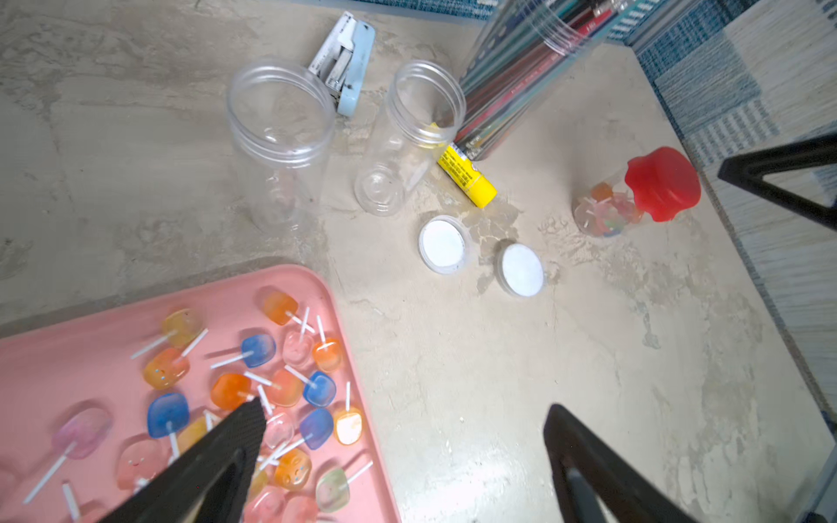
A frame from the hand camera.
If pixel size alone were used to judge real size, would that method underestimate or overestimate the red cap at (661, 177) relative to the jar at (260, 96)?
underestimate
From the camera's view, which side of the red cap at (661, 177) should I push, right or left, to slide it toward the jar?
right
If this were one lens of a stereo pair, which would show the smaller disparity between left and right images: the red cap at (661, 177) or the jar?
the red cap
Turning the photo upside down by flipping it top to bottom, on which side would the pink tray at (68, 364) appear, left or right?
left
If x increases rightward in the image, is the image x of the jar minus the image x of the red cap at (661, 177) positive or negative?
negative
